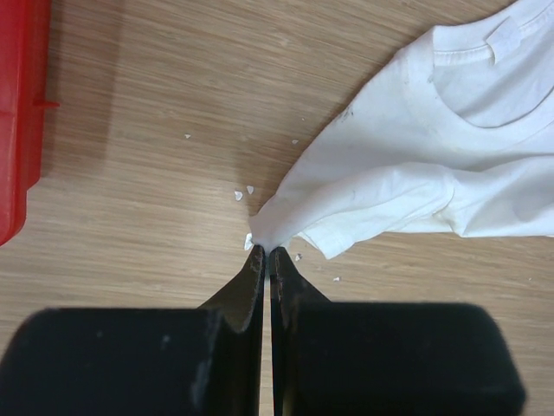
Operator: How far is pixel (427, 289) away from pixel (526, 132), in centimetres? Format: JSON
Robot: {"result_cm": 17.3}
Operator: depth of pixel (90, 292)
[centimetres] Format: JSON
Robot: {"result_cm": 27.2}
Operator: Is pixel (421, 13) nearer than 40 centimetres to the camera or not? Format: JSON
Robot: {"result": true}
